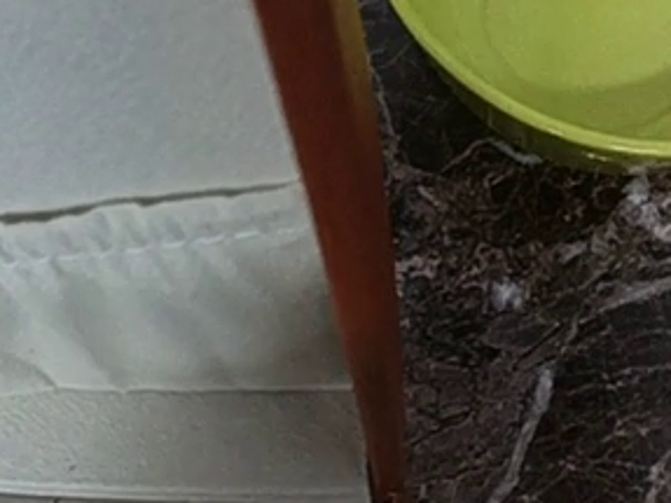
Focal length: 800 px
[request] Which is nearer to us in this shot, point (202, 183) or point (658, 445)?
[reply] Point (202, 183).
[request] Point (244, 99) or point (576, 258): which one is farther away from the camera?
[reply] Point (576, 258).
[request] please estimate depth for point (71, 59)
Roughly is fine.
[reply] Around 7 centimeters.
